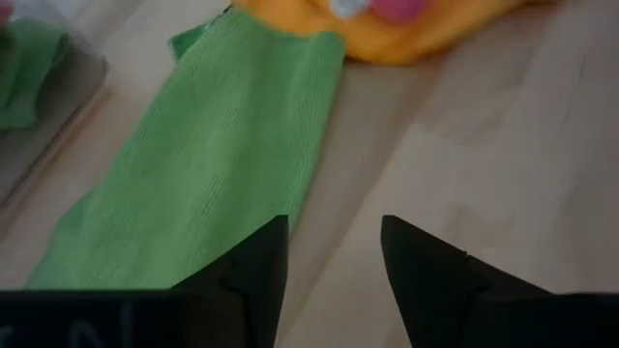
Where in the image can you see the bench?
(484,145)

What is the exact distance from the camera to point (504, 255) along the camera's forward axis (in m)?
0.173

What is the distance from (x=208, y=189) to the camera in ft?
0.632

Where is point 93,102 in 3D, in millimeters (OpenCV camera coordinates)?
(-176, -60, 250)

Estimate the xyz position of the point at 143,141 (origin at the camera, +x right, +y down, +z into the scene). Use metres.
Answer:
(-0.111, -0.023, 0.206)

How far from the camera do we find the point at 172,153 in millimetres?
206

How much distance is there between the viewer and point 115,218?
0.646 feet

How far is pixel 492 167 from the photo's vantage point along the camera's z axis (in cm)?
18.8

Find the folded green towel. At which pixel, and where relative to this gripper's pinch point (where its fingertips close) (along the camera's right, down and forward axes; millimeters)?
[214,165], offset (-72, -26, 88)

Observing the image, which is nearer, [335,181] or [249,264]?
[249,264]

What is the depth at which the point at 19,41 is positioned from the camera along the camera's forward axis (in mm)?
237

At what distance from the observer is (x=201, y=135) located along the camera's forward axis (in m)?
0.207

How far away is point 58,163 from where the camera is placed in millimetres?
237

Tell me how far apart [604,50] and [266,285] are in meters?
0.259

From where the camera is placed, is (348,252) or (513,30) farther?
(513,30)

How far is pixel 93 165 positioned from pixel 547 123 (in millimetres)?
312

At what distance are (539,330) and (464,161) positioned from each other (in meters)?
0.162

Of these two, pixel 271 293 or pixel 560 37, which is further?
pixel 560 37

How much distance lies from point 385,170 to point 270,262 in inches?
5.28
